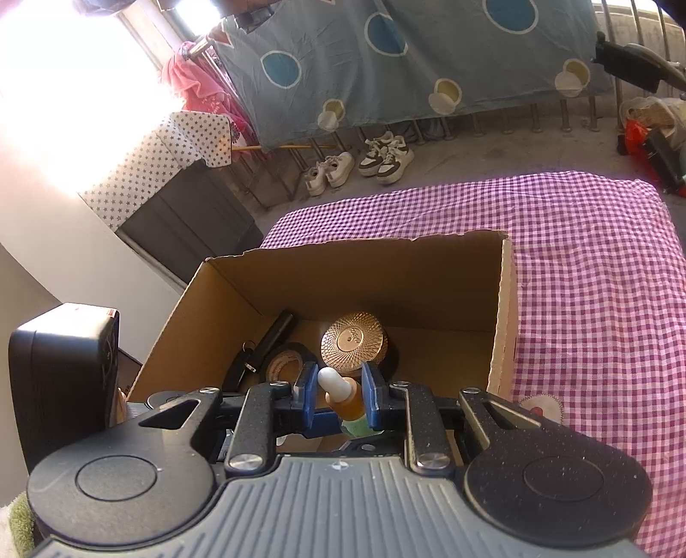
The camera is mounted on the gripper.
**Question:** Check whether the distance from the camera to the surface at (479,291) exceeds 10 centimetres.
**Answer:** yes

**Question:** The surface at (210,359) vs the surface at (233,30), which is nearer the lens?
**Answer:** the surface at (210,359)

**Question:** In the actual world, the surface at (368,66) is how far from the surface at (122,274) (centimeters)? A rough figure will do. Say it as you would aloud.
**Answer:** one hundred twenty-five centimetres

**Question:** What's the camera depth reading for the surface at (313,127) (centimeters)? A rough figure will do. Say it as you would aloud.
**Answer:** one hundred forty-nine centimetres

